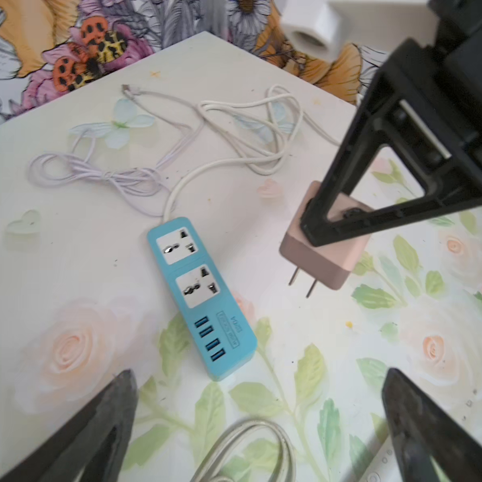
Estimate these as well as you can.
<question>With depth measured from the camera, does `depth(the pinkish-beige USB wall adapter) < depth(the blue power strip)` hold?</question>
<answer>yes</answer>
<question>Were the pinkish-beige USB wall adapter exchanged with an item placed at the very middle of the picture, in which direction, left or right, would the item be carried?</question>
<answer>right</answer>
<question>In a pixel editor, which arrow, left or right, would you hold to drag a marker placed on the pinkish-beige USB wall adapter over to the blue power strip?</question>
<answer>left</answer>
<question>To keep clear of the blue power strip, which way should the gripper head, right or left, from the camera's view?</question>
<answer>right</answer>
